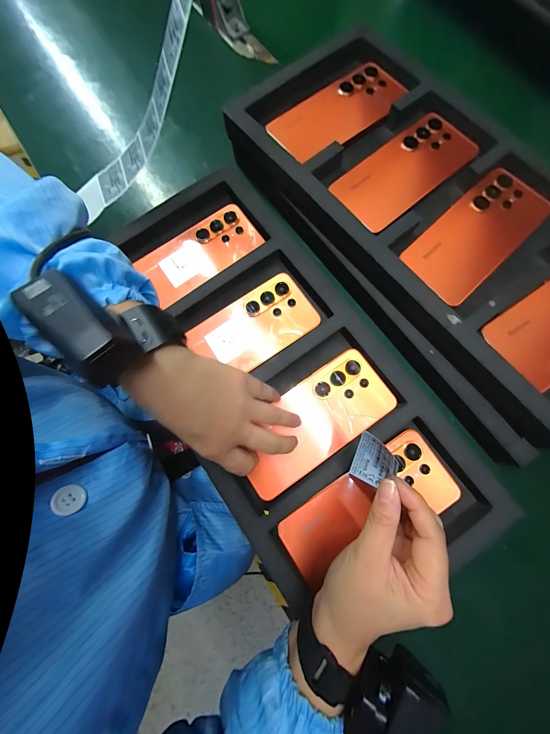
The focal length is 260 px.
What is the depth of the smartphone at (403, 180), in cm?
28.8
